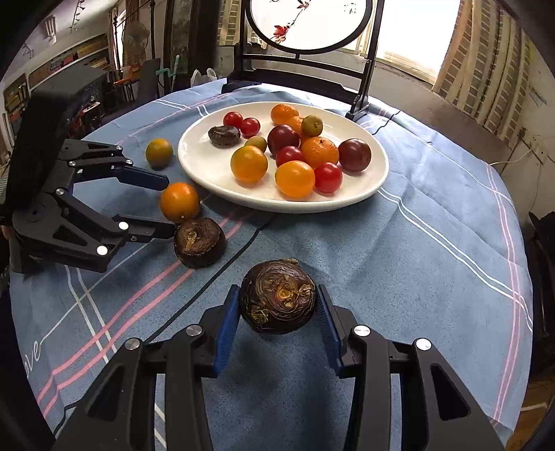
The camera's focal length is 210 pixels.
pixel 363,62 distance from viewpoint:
75.0 centimeters
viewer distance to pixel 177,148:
26.7 centimeters
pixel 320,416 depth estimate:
9.6 centimeters
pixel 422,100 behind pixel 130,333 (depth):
58.0 centimeters
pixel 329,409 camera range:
9.9 centimeters
